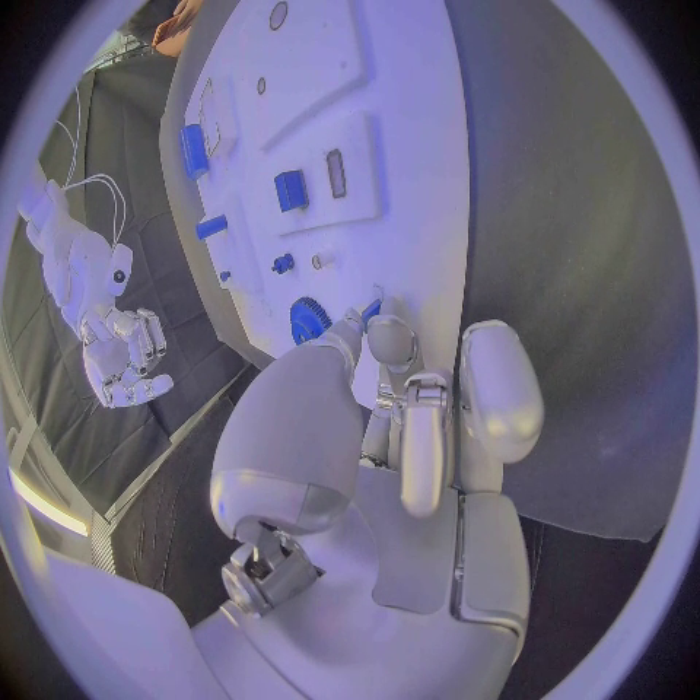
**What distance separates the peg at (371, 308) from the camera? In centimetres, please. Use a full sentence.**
Relative to the camera, the peg at (371, 308) sits at a depth of 13.9 centimetres.

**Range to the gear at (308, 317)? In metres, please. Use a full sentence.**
In this image, the depth of the gear at (308, 317) is roughly 0.190 metres.

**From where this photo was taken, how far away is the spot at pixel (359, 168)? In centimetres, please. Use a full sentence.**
Seen from the camera, the spot at pixel (359, 168) lies at a depth of 9.9 centimetres.

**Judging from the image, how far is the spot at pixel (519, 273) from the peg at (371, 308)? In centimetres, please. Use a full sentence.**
Taking depth into account, the spot at pixel (519, 273) and the peg at (371, 308) are 10.0 centimetres apart.

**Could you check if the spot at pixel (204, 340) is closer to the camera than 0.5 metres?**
No

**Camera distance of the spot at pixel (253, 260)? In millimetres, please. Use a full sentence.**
The spot at pixel (253, 260) sits 217 millimetres from the camera.

